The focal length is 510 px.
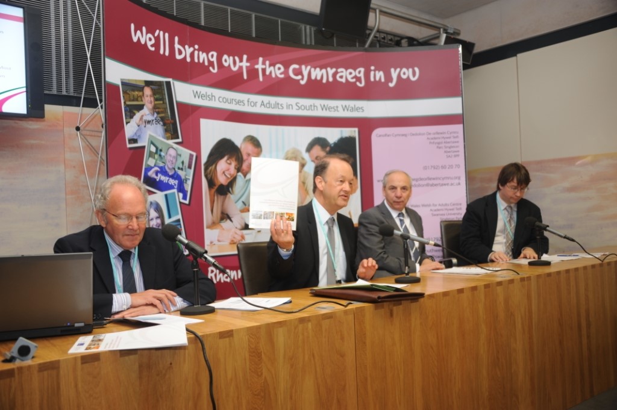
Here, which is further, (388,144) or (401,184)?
(388,144)

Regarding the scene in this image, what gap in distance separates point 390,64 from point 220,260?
93.6 inches

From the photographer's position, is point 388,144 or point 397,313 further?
point 388,144

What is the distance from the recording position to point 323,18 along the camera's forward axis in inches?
187

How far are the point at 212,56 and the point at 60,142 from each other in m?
1.25

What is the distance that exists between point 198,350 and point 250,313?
1.19ft

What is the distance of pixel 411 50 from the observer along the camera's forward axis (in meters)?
4.70

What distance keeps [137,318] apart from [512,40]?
18.3 ft

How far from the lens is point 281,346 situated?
1.54 meters

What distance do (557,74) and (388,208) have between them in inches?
125

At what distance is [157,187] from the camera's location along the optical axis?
11.0ft

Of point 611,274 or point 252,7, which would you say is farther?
point 252,7

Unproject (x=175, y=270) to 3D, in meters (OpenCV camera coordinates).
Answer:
(-0.62, 0.30, 2.38)

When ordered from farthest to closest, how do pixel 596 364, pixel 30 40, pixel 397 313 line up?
pixel 30 40, pixel 596 364, pixel 397 313

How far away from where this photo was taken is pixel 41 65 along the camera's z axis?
3.35 metres

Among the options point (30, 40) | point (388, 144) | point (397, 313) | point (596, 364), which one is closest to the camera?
point (397, 313)

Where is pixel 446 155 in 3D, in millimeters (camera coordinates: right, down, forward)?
(1273, -455, 4707)

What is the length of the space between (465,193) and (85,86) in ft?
10.9

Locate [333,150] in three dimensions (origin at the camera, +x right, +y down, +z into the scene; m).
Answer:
(0.22, -0.48, 4.52)

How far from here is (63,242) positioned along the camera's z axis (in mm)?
2090

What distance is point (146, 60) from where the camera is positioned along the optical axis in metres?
3.32

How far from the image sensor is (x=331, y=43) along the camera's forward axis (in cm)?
539

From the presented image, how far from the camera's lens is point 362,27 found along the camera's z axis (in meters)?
4.96
